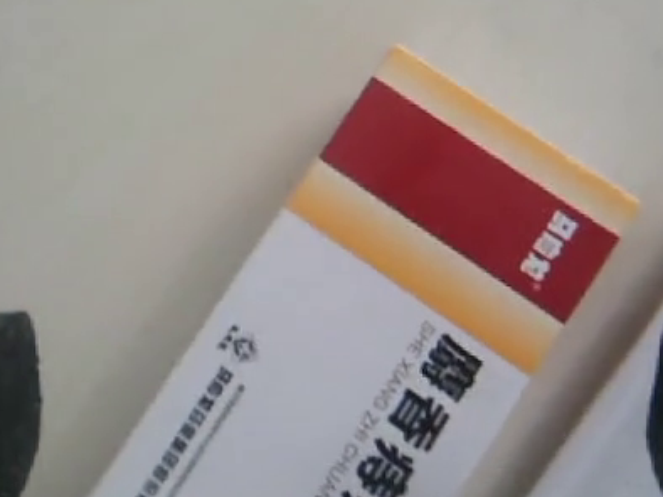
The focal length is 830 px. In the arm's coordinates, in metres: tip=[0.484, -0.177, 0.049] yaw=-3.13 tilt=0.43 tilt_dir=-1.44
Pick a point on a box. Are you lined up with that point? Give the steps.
Box: at (307, 447)
Where the gripper would land: (367, 335)
Gap right in the image: about -0.011 m
Gap up in the image: about -0.021 m
Image right, in the arm's axes = (cos(yaw), sin(yaw)) = (cos(-3.13), sin(-3.13)) = (-1.000, -0.012)
Image up, in the arm's axes = (-sin(yaw), cos(yaw)) = (0.012, -1.000)
Move = gap right * image right + gap up * image up = -0.011 * (-1.000, -0.012) + (-0.021) * (0.012, -1.000) = (0.011, 0.021) m
Goal = tip + move = (0.484, -0.177) + (0.011, 0.021) = (0.495, -0.156) m
Length of the move = sqrt(0.011^2 + 0.021^2) = 0.024 m
Lined up (within 0.02 m)? 0.024 >= 0.02, so no
